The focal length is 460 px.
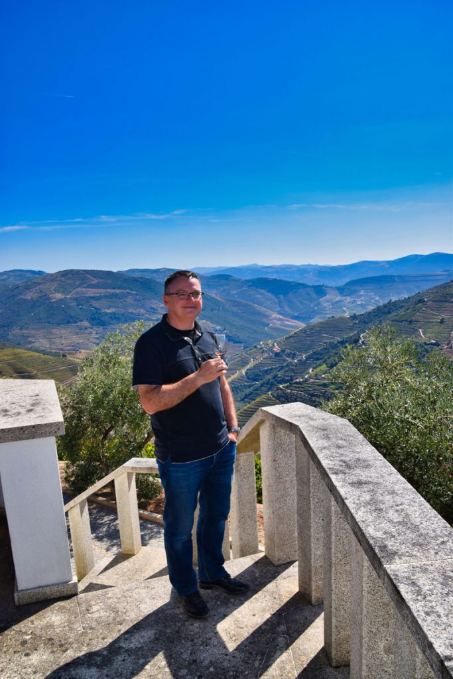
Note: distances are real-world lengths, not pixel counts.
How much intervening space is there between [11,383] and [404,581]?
10.7 ft

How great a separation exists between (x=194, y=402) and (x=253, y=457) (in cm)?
103

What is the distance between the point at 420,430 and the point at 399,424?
0.27 m

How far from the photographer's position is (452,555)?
3.61 ft

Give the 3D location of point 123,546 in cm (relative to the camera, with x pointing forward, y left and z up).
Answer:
(498, 113, -226)

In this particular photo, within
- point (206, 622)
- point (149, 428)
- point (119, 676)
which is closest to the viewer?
point (119, 676)

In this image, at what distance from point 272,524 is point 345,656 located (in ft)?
3.30

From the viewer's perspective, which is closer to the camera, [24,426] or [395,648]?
[395,648]

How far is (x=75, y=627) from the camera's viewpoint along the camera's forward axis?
2.39 m

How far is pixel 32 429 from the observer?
2.43m

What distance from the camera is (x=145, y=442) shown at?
14.2 m

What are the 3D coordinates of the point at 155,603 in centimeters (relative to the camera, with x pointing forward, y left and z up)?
(260, 40, -151)

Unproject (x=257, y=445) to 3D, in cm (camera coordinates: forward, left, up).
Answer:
(322, -22, -75)

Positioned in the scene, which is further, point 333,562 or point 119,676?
point 119,676

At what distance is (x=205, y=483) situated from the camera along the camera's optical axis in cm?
277

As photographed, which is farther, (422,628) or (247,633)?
(247,633)

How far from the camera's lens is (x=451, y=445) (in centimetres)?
574

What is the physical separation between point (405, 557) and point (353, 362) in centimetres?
887

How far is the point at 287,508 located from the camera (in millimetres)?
2824

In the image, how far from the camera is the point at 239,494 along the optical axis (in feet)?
11.3

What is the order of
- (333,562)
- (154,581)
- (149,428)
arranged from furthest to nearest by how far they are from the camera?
1. (149,428)
2. (154,581)
3. (333,562)

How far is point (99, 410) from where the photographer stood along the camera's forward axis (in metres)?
13.6

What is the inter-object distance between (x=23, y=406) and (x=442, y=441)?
196 inches
